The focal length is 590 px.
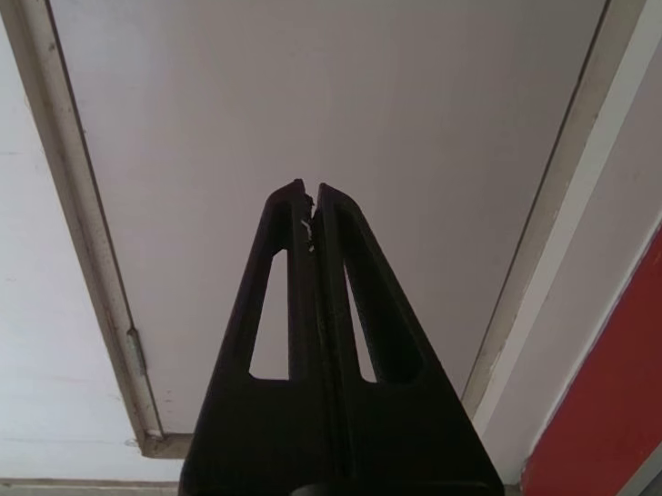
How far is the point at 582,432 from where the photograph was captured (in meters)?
0.858

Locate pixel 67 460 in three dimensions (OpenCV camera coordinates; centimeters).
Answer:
(-46.9, 37.9, 100.7)

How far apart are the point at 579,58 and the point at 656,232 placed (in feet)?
0.742

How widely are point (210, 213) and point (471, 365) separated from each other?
47.3 cm

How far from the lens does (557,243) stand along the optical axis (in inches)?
28.57

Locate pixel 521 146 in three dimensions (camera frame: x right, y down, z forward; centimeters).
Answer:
(20.0, -10.9, 65.3)

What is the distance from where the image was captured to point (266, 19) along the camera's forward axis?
0.532 m

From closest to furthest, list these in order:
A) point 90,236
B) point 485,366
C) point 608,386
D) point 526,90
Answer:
point 526,90, point 90,236, point 608,386, point 485,366

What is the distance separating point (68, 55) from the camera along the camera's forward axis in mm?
536

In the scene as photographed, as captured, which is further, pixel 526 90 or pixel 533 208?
pixel 533 208

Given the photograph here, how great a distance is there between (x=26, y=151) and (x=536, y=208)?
57.1 cm

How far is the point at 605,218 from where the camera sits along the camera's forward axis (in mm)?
679

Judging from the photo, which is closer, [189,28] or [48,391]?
[189,28]

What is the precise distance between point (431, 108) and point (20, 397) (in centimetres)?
73.9

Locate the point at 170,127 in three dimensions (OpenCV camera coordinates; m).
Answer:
(-0.169, -0.127, 0.601)

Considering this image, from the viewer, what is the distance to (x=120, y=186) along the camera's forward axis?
0.647 metres

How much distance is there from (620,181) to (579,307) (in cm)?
19.5

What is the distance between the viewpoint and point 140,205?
2.190 ft

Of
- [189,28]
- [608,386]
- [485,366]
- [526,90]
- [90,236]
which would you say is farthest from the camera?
[485,366]

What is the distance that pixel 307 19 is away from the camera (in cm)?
53.6

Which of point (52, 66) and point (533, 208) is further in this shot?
point (533, 208)

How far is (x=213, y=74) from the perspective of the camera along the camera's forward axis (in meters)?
0.565

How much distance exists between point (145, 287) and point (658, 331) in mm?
608
